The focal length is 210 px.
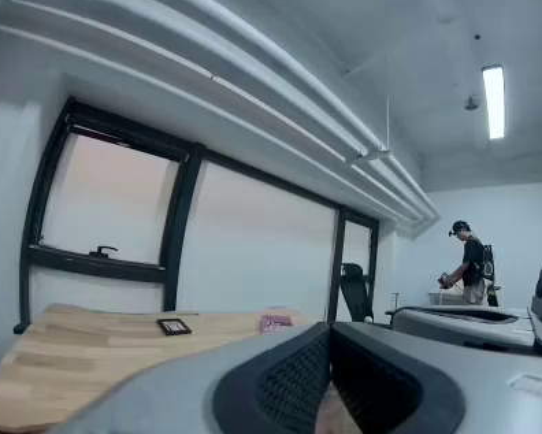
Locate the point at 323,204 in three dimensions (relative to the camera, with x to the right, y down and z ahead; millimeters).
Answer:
(589, -143, 2283)

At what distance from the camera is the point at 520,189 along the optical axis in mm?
1825

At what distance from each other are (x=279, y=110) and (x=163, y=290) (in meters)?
1.403

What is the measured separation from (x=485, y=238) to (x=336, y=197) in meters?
2.775

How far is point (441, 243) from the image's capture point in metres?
2.773

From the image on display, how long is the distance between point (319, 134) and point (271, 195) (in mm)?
715

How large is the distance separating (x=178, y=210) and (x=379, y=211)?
2287 millimetres

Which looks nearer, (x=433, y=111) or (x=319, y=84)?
(x=319, y=84)

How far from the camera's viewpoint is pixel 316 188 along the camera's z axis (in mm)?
1996

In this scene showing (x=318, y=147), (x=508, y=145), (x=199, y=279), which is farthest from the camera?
(x=508, y=145)

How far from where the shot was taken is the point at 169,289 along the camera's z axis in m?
1.304

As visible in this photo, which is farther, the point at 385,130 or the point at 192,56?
the point at 385,130

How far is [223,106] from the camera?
1308 mm

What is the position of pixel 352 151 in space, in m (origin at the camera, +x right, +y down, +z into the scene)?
(0.647, -0.553, 1.561)

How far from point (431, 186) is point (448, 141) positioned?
0.927 m

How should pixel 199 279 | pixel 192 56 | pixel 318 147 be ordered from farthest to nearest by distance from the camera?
pixel 318 147 → pixel 199 279 → pixel 192 56

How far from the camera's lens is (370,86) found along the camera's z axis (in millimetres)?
2232

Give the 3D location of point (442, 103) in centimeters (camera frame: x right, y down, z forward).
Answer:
(226.8, -166.1, 201.1)

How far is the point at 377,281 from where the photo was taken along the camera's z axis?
2683mm

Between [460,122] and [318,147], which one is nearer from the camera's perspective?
[318,147]

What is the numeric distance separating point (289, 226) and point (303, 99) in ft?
3.817

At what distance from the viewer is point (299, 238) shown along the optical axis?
6.828ft

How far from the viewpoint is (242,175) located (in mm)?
1764
